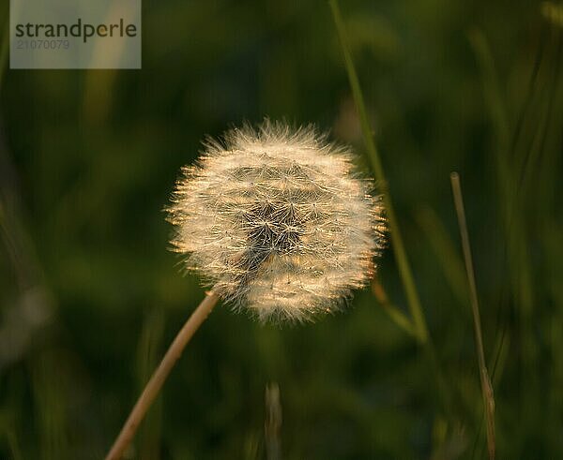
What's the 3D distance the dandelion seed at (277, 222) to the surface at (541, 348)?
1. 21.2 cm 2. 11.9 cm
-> 2
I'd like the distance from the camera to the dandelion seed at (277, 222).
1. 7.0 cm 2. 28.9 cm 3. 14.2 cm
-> 2
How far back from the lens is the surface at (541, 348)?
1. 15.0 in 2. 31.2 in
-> 1
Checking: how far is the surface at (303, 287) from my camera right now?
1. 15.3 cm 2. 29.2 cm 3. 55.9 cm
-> 2
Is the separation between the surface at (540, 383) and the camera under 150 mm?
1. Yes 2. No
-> 2
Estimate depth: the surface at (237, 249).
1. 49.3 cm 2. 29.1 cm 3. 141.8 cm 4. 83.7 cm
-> 2
